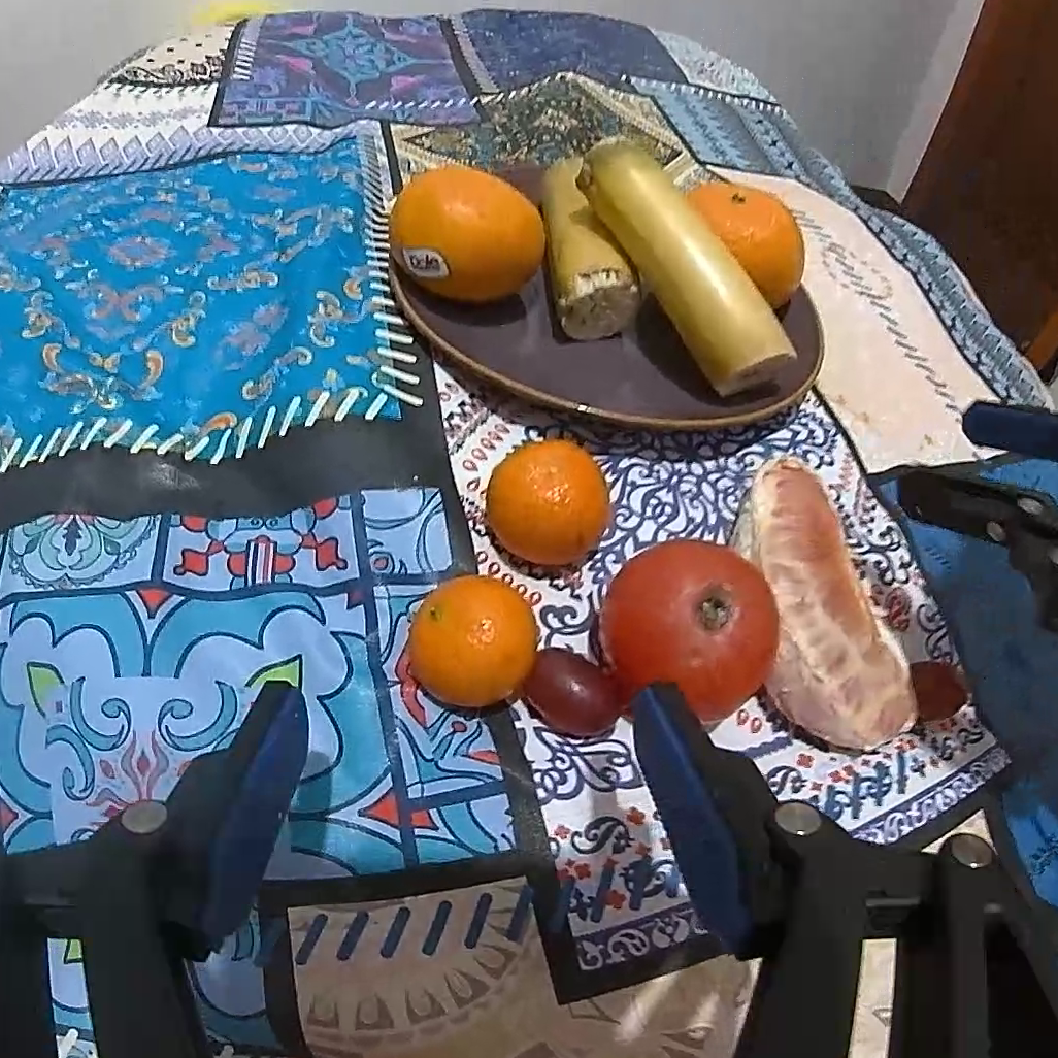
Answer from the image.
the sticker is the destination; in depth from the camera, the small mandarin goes farther
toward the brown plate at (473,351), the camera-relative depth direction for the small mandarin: farther
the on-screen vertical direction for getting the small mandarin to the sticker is up
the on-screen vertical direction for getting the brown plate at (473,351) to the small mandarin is down
